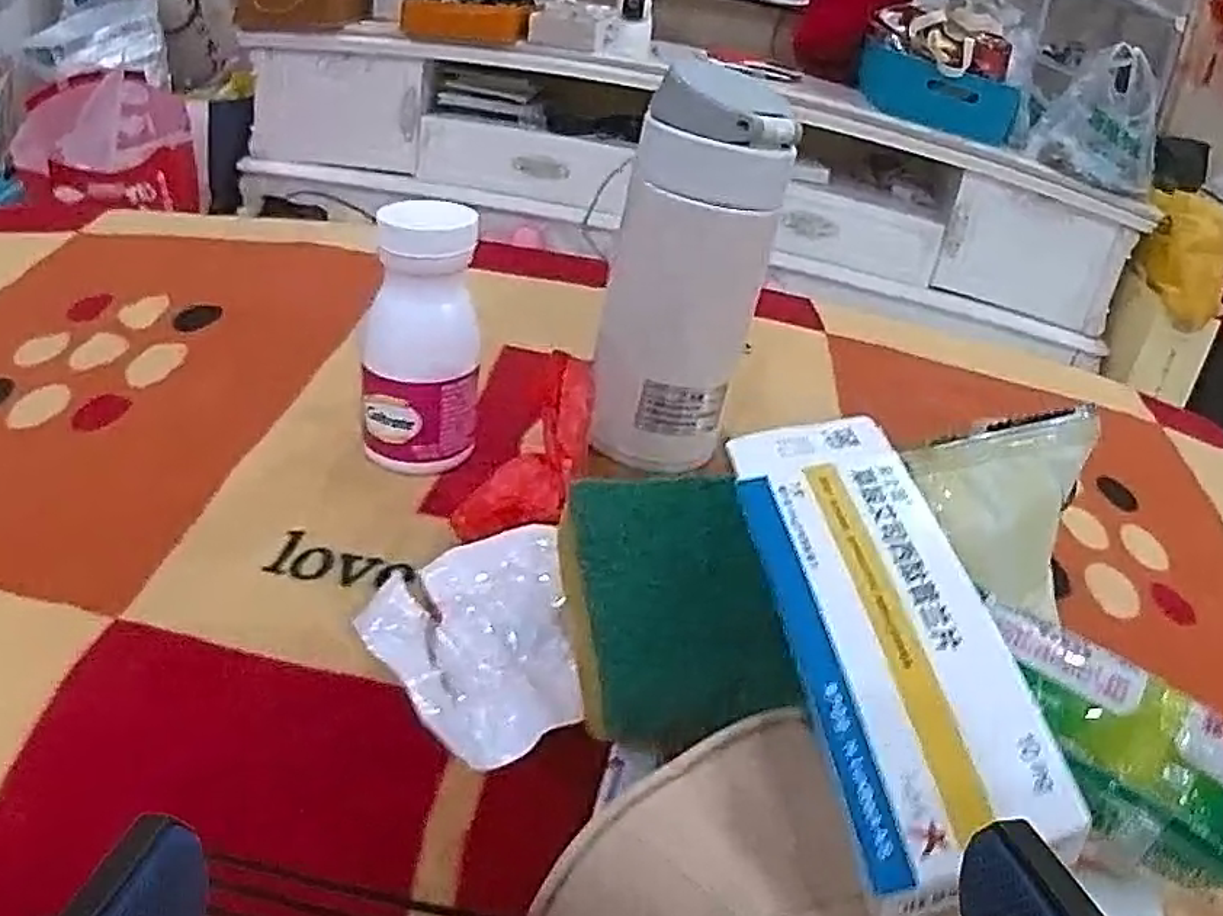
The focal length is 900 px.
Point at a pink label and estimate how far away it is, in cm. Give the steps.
Location: (423, 418)
Edges: (364, 415), (474, 418)
Apparent size = √((474 − 364)² + (418 − 415)²) = 110 px
Physical size ≈ 4.6 cm
Depth = focal length × physical size / apparent size = 900 × 4.6 / 110 = 37.6 cm
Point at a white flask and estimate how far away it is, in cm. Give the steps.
Location: (693, 276)
Edges: (613, 253), (759, 292)
Apparent size = √((759 − 613)² + (292 − 253)²) = 151 px
Physical size ≈ 6.1 cm
Depth = focal length × physical size / apparent size = 900 × 6.1 / 151 = 36.4 cm
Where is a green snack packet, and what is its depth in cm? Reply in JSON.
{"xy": [1165, 755], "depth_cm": 16.8}
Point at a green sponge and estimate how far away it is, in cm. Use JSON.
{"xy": [671, 610], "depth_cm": 21.7}
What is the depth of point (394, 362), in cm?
33.8
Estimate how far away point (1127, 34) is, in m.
1.32
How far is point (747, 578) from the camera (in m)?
0.22
